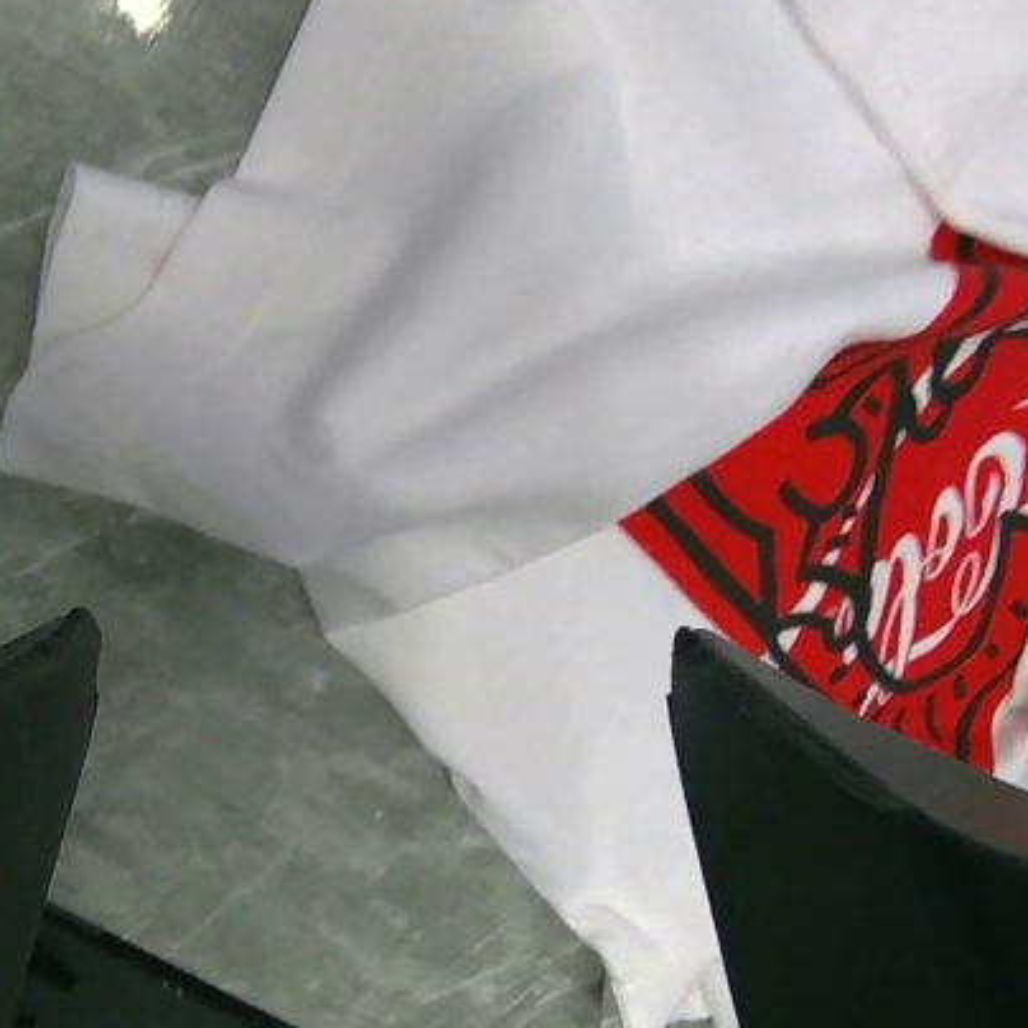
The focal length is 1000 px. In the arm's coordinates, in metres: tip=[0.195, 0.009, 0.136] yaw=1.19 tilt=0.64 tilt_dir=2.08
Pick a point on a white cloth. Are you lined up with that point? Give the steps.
White cloth: pixel (586, 174)
Spot straight below the gripper: (194, 416)
Offset right in the image: about 0.111 m
Offset up in the image: about 0.057 m
Image right, in the arm's axes = (cos(yaw), sin(yaw)) = (cos(1.19), sin(1.19)) = (0.372, 0.928)
Image up, in the arm's axes = (-sin(yaw), cos(yaw)) = (-0.928, 0.372)
Move = offset right * image right + offset up * image up = 0.111 * (0.372, 0.928) + 0.057 * (-0.928, 0.372) = (-0.012, 0.124) m
Goal = tip + move = (0.195, 0.009) + (-0.012, 0.124) = (0.183, 0.133) m
Length of the move = sqrt((-0.012)^2 + 0.124^2) = 0.125 m
Lined up (within 0.02 m)? 0.125 >= 0.02, so no
